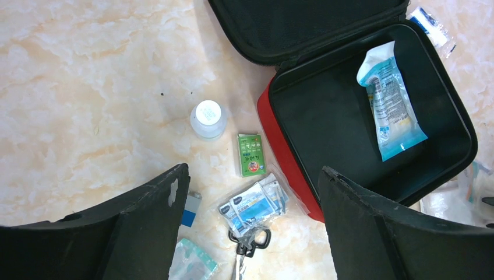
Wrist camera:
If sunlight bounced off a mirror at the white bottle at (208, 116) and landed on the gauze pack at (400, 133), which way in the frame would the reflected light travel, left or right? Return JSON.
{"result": "right"}
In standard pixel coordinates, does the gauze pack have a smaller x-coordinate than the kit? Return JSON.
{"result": "no"}
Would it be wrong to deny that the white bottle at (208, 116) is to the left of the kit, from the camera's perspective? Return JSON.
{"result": "yes"}
